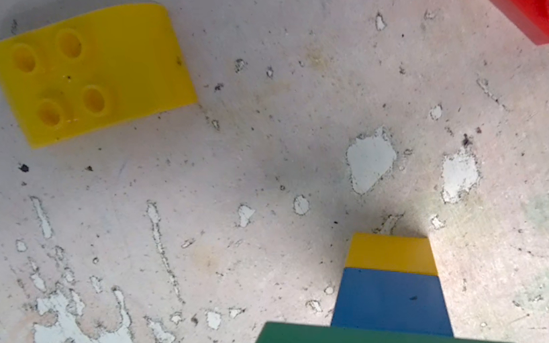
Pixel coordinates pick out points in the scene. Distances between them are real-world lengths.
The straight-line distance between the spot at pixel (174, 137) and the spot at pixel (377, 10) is 0.09 m.
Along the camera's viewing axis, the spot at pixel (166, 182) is 0.19 m out.
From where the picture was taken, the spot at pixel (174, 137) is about 0.19 m away.
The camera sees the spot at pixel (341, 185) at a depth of 0.18 m.
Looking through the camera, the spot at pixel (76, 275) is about 0.21 m away.
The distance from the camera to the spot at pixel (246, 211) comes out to 0.19 m.
